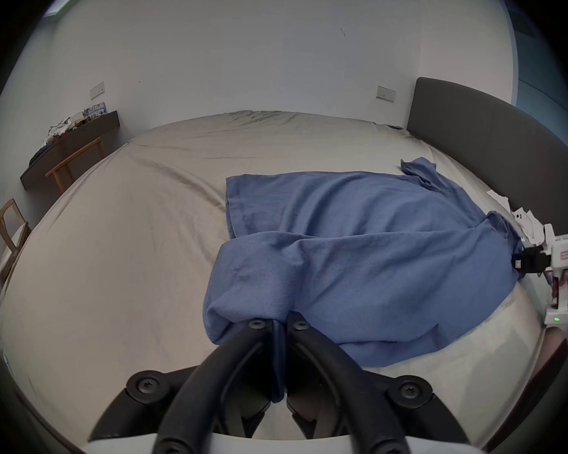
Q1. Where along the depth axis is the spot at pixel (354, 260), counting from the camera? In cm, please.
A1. The depth is 17.0 cm.

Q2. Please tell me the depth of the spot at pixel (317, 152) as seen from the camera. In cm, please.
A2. That's 46.2 cm.

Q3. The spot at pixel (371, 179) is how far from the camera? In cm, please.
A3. About 33.5 cm.

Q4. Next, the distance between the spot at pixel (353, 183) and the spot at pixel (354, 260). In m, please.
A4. Straight line: 0.186 m.

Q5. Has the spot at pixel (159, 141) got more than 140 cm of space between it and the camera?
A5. no

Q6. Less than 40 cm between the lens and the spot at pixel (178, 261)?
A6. yes

